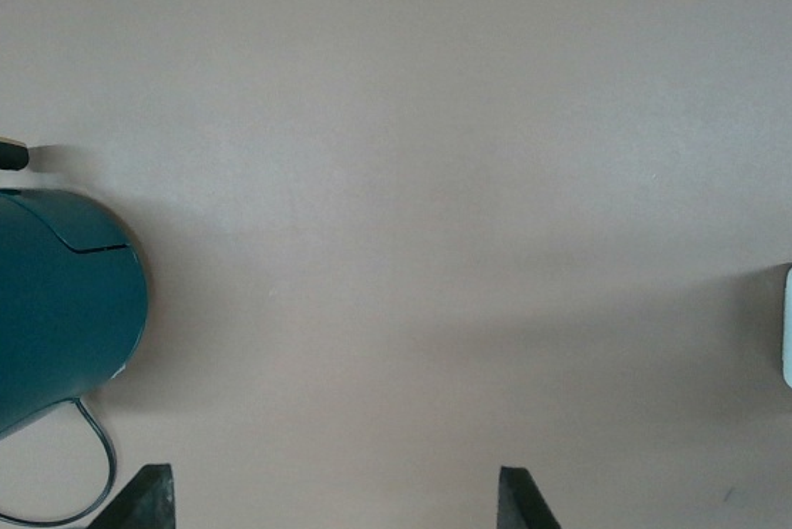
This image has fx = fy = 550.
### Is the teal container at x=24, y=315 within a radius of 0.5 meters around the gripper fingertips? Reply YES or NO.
YES

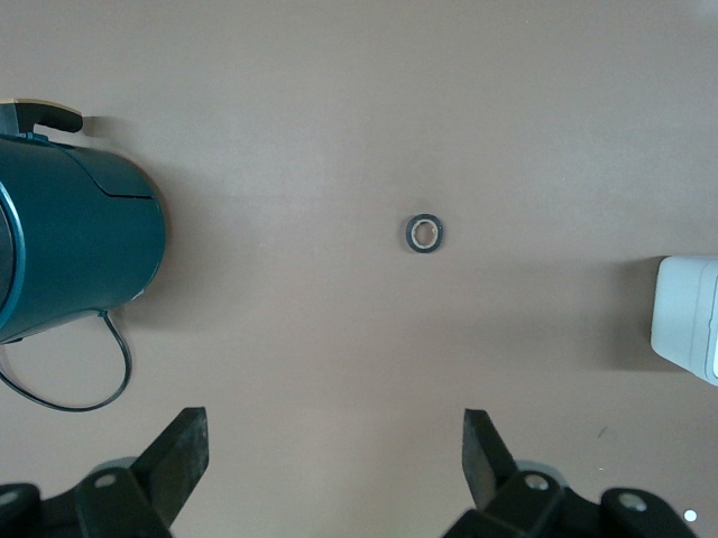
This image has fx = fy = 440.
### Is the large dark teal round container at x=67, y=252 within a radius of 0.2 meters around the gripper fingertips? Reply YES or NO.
NO

